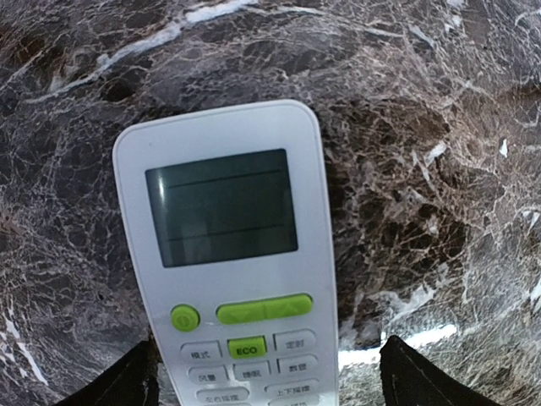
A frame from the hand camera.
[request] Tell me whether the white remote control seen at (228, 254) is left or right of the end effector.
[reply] Left
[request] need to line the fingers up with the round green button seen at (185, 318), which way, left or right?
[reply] Left
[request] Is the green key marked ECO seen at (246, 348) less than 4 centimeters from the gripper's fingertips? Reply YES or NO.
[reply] YES
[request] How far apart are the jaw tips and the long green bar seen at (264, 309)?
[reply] 28 millimeters
